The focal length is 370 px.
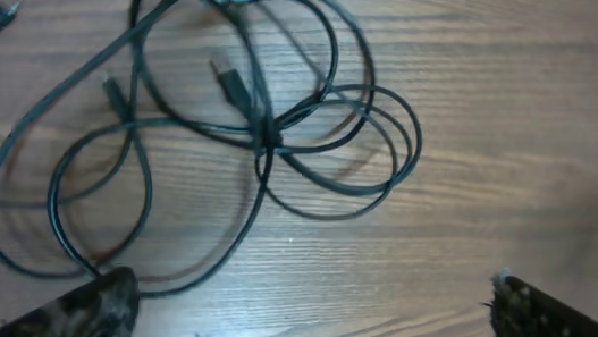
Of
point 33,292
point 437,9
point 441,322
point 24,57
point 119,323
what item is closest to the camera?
point 119,323

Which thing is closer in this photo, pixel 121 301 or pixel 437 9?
pixel 121 301

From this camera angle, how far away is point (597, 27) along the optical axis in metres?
0.347

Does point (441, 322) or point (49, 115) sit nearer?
point (49, 115)

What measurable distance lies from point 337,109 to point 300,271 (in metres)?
0.140

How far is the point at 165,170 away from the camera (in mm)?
275

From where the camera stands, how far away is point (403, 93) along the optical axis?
30.9cm

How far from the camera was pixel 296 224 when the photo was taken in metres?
0.307

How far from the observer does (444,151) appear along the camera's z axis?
0.329m

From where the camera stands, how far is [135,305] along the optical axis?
9.9 centimetres

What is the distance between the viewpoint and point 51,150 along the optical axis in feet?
0.838

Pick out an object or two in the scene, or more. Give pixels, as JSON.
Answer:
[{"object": "cables", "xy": [266, 127]}]

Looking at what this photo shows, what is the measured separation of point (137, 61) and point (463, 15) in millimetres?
266

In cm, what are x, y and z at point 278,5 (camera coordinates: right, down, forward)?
(-1.5, -12.2, 27.3)

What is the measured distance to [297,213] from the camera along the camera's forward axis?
0.306 meters

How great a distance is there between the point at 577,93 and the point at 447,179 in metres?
0.171

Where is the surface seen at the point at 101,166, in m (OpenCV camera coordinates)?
(-0.137, -0.002, 0.264)

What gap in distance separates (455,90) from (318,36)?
5.30 inches
